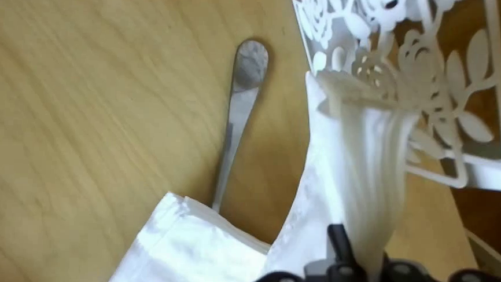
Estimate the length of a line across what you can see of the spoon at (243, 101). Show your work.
True size ≈ 12.4 cm
Opposite edges: (222, 206), (256, 39)
Apparent size = sqrt((256 - 222)^2 + (206 - 39)^2) = 170 px
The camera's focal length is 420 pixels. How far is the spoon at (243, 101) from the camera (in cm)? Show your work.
Depth = focal length * true size / apparent size = 420 * 12.4 / 170 = 30.6 cm
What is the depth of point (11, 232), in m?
0.29
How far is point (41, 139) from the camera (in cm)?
28.5
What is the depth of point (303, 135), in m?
0.33
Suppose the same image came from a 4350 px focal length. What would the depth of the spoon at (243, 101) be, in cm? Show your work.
Depth = focal length * true size / apparent size = 4350 * 12.4 / 170 = 317.3 cm
